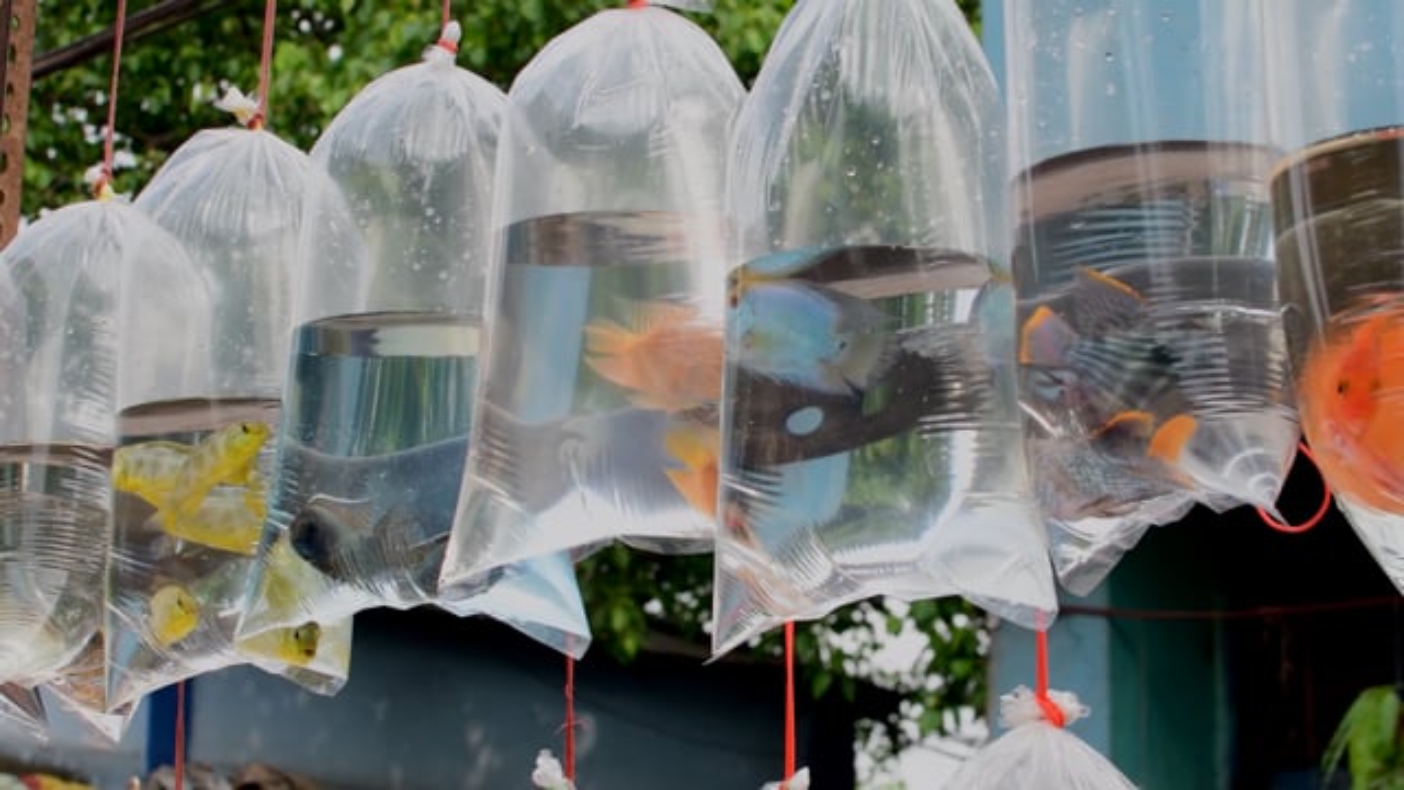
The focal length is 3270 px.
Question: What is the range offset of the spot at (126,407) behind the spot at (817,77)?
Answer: 0.26 m

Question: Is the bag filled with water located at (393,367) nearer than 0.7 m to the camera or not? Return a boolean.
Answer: false

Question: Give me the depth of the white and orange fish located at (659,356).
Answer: 1.52 m

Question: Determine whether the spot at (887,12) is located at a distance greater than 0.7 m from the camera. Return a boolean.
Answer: true

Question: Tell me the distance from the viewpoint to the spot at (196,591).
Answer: 1.71 m

